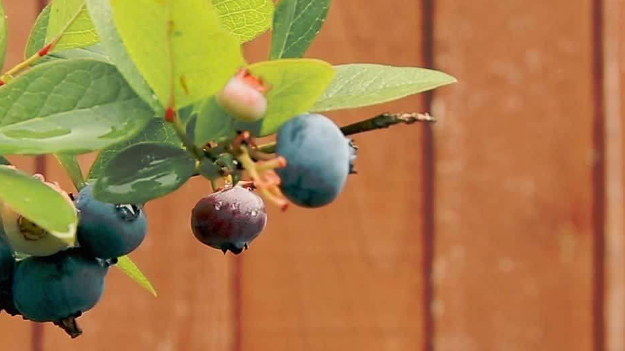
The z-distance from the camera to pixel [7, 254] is 11.7 inches.
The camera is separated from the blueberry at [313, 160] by 10.5 inches.
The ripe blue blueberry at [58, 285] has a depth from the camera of 11.4 inches.
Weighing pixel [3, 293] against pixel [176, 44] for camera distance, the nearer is pixel [176, 44].
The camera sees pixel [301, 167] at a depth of 10.4 inches.
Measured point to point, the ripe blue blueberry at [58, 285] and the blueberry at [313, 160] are 2.0 inches apart.
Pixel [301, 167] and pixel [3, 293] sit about 2.5 inches from each other.
